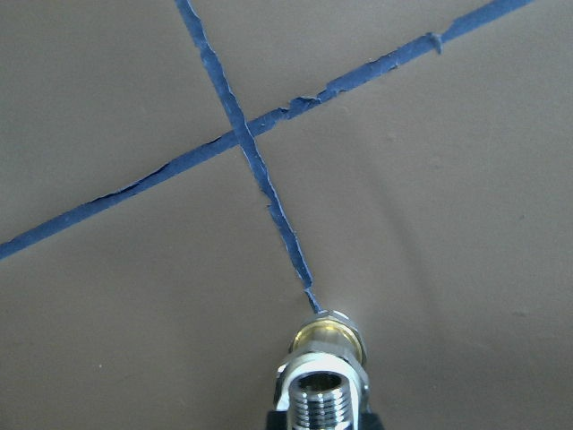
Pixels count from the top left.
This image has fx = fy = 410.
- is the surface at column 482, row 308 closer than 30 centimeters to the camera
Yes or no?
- yes
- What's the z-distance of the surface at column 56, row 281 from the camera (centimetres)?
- 28.6 centimeters
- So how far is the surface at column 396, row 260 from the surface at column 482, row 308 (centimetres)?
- 5.7 centimeters
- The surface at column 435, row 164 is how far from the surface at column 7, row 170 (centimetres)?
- 28.6 centimeters
